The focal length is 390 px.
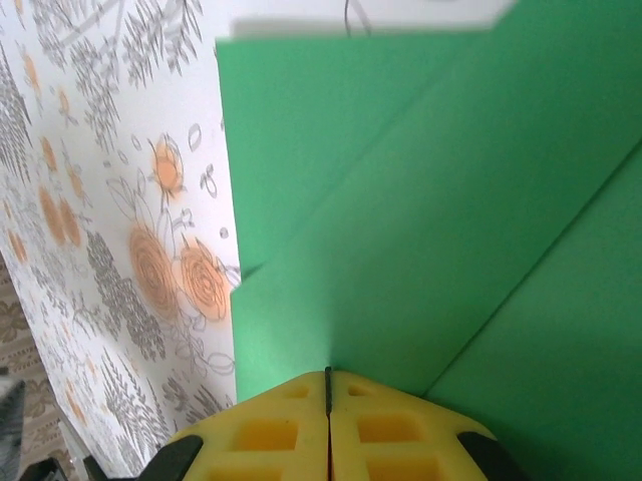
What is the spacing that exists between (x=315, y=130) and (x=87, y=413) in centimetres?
46.0

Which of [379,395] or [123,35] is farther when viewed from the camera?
[123,35]

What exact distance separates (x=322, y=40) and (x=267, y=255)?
1.97 inches

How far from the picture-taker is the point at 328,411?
71mm

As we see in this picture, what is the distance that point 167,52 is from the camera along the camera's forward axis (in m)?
0.105

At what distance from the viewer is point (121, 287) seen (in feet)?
0.633

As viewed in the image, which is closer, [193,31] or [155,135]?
[193,31]

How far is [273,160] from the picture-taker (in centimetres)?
8.6

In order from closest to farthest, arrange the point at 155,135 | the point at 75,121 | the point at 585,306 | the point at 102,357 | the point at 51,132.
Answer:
the point at 585,306
the point at 155,135
the point at 75,121
the point at 51,132
the point at 102,357

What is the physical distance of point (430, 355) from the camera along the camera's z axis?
7.1cm

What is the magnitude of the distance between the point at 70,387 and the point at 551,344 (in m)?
0.524

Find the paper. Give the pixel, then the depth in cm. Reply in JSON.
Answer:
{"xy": [421, 201], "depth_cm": 6.4}

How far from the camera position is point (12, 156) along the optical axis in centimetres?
28.4

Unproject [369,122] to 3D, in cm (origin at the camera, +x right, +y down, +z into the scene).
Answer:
(0.8, -2.0, 6.6)

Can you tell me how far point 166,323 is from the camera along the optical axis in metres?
0.165

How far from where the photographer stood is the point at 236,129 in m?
0.093

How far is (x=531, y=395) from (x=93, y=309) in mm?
261

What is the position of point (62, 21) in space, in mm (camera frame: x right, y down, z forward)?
(-99, -83, 147)
